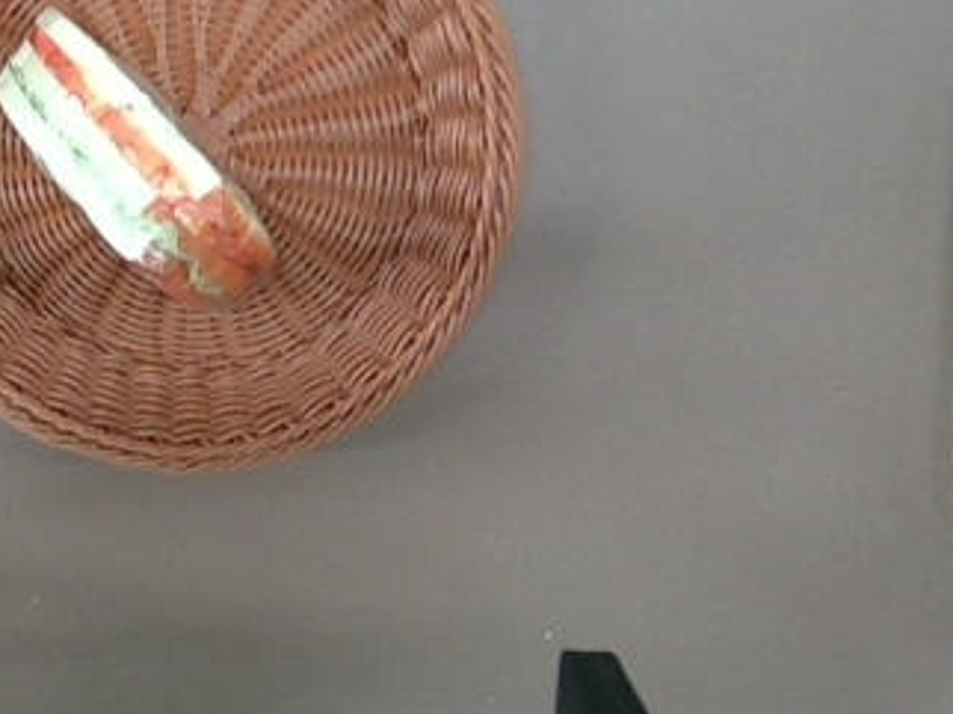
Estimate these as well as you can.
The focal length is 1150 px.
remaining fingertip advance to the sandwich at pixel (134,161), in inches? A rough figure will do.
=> 12 inches.
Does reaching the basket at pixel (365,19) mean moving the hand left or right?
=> Right, as far as I can tell.
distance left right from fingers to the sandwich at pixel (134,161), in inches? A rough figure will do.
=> Roughly 2 inches to the left.
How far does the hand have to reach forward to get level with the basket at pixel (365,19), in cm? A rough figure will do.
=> The basket at pixel (365,19): 39 centimetres.
